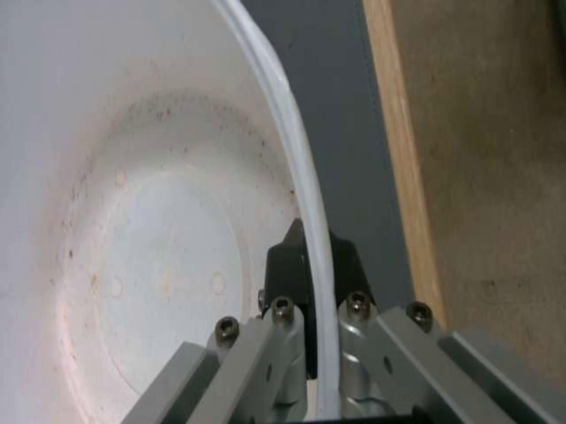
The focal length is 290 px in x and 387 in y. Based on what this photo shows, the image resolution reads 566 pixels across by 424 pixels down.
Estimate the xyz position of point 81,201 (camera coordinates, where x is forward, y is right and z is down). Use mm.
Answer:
(202, -142, -6)

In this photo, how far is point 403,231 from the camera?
179 mm

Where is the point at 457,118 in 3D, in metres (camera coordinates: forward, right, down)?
(0.850, 0.520, -0.211)

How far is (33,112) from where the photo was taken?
17.6 cm

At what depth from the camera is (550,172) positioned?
0.704m

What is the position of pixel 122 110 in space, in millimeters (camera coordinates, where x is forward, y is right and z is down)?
(192, -107, -51)

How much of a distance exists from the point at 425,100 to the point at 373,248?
81.7cm

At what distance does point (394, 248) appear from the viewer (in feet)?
0.590

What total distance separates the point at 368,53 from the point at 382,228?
0.086 m

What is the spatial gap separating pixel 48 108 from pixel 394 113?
218 mm

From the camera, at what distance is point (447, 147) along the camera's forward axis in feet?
2.773

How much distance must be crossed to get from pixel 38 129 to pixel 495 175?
0.923 metres

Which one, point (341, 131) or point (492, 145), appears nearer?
point (341, 131)

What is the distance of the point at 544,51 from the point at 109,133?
97.8 cm

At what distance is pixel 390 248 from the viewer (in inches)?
7.11

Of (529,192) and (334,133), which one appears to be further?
(529,192)

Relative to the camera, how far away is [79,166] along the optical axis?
199 millimetres

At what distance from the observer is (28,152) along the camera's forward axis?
0.183 metres

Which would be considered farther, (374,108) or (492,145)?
(492,145)

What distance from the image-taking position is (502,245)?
73.8cm

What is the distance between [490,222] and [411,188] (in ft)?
2.438
